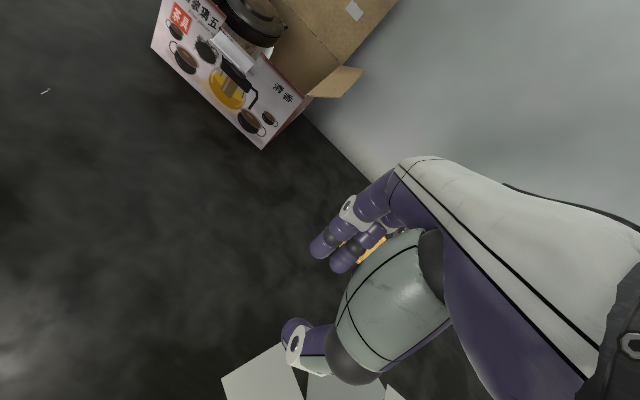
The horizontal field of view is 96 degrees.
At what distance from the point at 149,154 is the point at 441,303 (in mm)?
356

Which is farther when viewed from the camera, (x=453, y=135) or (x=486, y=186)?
(x=453, y=135)

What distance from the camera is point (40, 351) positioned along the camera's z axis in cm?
21.7

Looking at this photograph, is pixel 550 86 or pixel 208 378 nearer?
pixel 208 378

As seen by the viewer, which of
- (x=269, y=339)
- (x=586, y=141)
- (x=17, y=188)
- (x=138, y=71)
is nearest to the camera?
(x=17, y=188)

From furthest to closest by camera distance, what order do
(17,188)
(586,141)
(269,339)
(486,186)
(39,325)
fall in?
(586,141), (269,339), (17,188), (39,325), (486,186)

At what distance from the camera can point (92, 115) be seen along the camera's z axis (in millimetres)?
316

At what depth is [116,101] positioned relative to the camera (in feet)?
1.114

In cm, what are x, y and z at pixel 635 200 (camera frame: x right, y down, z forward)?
(48.4, 0.1, 44.2)

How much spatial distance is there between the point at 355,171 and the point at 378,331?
50.5 centimetres

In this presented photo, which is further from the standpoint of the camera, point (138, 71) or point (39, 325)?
point (138, 71)

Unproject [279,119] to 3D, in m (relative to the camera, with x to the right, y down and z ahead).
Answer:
(-0.056, -0.111, 0.398)

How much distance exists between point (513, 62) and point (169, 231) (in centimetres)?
48.9

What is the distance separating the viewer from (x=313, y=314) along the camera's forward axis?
374 mm

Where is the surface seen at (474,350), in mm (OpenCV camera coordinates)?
(33, 32, 62)

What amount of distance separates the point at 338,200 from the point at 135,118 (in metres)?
0.316

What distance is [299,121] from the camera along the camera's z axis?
0.537 metres

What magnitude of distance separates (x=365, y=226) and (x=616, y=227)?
11.0cm

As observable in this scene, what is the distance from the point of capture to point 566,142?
1.406 feet

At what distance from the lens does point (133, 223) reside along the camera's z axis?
0.294 meters

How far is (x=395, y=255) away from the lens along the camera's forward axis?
8.2cm

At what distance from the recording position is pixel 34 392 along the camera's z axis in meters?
0.207

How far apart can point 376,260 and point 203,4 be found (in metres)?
0.386
